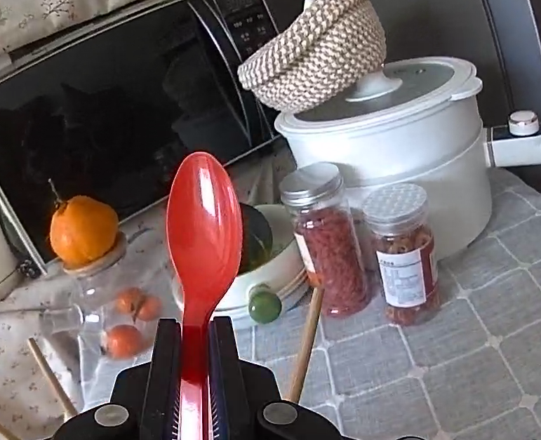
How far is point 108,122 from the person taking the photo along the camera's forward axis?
20.37 inches

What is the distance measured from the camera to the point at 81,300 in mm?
459

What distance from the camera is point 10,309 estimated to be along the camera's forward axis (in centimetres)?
51.5

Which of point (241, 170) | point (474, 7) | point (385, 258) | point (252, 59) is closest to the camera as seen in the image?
point (385, 258)

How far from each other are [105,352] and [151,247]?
0.510ft

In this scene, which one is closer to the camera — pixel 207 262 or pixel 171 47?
pixel 207 262

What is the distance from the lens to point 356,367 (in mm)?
366

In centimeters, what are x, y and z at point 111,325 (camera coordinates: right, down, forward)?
(-18.7, 12.9, 48.3)

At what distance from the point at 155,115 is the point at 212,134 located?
0.291 feet

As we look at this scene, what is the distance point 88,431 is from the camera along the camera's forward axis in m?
0.07

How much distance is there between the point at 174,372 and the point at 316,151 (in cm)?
34.5

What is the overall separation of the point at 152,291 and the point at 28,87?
311 mm

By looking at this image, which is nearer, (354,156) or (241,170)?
(354,156)

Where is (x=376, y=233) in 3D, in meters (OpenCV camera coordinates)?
(0.090, 0.011, 0.359)

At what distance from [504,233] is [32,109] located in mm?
575

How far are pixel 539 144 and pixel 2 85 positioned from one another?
610mm

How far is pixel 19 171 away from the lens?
0.47m

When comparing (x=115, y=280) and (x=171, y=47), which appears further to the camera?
(x=171, y=47)

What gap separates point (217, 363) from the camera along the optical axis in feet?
0.32

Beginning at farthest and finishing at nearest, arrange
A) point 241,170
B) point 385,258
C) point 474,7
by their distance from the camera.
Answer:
point 241,170 > point 474,7 > point 385,258

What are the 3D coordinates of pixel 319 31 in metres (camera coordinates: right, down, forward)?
(0.051, -0.177, 0.381)

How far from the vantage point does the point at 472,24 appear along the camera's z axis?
0.51 metres

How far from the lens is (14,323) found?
19.84 inches
